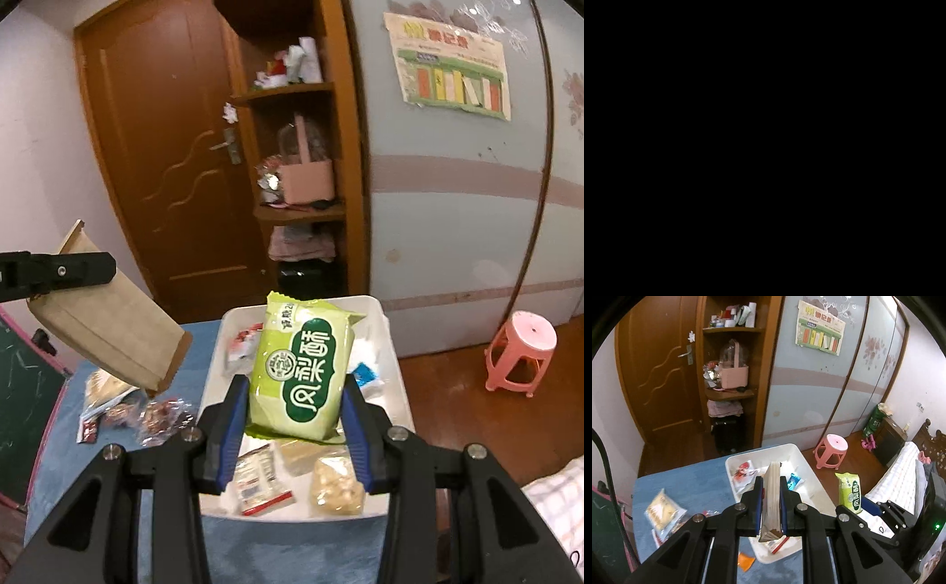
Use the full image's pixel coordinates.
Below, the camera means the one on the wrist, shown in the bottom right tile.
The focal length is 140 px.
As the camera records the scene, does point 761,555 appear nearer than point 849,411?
Yes

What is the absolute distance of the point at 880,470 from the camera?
4.849 ft

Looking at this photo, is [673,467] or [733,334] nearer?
[733,334]

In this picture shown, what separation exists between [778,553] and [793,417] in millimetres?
934

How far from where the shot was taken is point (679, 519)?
285 millimetres

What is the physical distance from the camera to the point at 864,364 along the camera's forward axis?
0.869m

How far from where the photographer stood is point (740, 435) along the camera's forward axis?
4.062 feet

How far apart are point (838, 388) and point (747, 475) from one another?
1.086 meters

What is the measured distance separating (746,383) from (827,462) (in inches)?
45.97

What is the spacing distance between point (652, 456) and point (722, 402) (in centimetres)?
103.8

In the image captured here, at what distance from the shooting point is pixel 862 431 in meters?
2.035

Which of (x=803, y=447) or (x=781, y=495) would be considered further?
(x=803, y=447)

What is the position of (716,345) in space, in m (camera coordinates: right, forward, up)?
(-0.446, 0.870, 0.864)

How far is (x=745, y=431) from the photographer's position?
3.778ft

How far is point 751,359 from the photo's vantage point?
0.692m

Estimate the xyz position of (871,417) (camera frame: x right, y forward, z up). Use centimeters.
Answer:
(171.5, 173.9, 47.0)

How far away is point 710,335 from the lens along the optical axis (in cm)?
77.9
